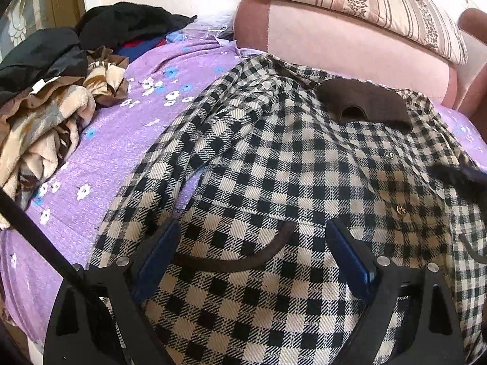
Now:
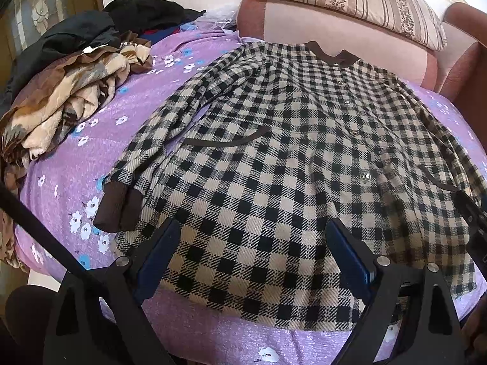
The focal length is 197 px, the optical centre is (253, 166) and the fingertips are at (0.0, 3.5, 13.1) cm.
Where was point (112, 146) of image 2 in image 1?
[75, 241]
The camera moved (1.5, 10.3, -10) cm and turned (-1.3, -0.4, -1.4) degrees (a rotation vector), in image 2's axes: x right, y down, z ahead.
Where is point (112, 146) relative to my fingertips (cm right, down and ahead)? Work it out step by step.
Same point in image 1: (75, 241)
Lens distortion: too large to triangulate
Depth ≈ 23.9 cm
Right of the camera ≈ -21.0 cm
Down from the camera ≈ -3.0 cm
From the fingertips = (right, down, depth) − fingertips = (-21.0, -3.0, 23.9) − (0.0, 3.5, 13.1) = (-21.0, -6.5, 10.8) cm
Would the fingertips close on that exact spot? no
